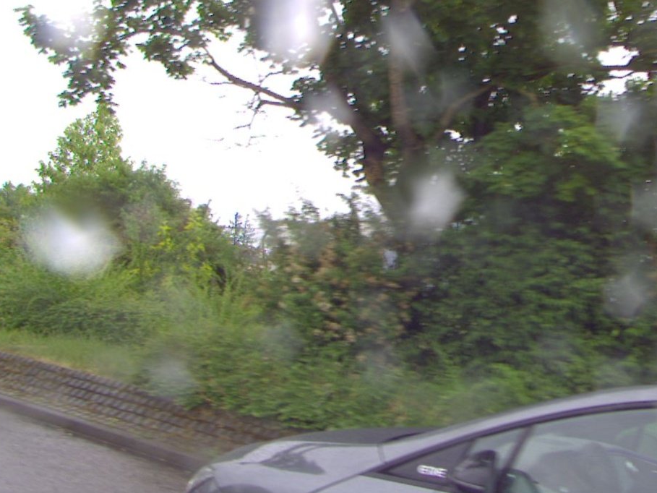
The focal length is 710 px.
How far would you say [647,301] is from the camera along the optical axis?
665 cm

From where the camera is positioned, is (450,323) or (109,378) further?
(109,378)

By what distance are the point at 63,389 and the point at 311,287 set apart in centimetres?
331

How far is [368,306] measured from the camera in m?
7.72

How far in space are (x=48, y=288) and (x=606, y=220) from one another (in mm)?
10052

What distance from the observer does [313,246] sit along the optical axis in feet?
26.6

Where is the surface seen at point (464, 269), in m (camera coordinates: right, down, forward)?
(1.41, 0.23, 7.27)

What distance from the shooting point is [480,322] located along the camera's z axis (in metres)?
6.87

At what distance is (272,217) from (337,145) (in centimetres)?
123

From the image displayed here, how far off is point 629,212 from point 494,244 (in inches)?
55.1

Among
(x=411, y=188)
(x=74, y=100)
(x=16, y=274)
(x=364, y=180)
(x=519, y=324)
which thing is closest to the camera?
(x=519, y=324)

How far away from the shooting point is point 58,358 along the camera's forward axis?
386 inches

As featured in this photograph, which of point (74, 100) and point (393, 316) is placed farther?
point (74, 100)

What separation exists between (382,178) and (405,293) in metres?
2.07

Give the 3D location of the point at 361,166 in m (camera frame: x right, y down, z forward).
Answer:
(0.47, -1.02, 9.72)

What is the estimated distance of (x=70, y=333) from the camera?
1267 cm

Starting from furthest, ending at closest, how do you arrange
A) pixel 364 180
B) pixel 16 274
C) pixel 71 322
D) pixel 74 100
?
pixel 16 274 > pixel 71 322 > pixel 74 100 > pixel 364 180

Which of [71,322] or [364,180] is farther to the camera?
[71,322]

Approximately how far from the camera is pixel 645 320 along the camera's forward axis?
654 cm

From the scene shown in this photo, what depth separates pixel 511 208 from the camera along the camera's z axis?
275 inches

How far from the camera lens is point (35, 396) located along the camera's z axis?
9002 millimetres

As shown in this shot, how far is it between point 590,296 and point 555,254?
21.6 inches

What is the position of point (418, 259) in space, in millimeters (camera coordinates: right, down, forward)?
(1019, 127, 7925)
